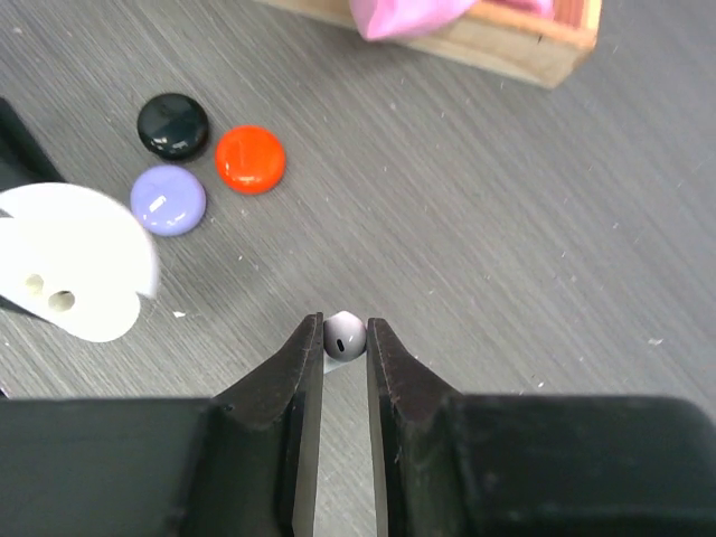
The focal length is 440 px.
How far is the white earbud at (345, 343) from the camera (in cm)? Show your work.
True size ≈ 1.6 cm
Opposite edges: (344, 311), (346, 362)
Size in the image = √((346 - 344)² + (362 - 311)²) = 51 px
Depth = focal length · true size / size in the image = 440 · 1.6 / 51 = 13.8 cm
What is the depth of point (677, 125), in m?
0.398
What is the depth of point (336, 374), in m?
0.316
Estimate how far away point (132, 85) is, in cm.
32.2
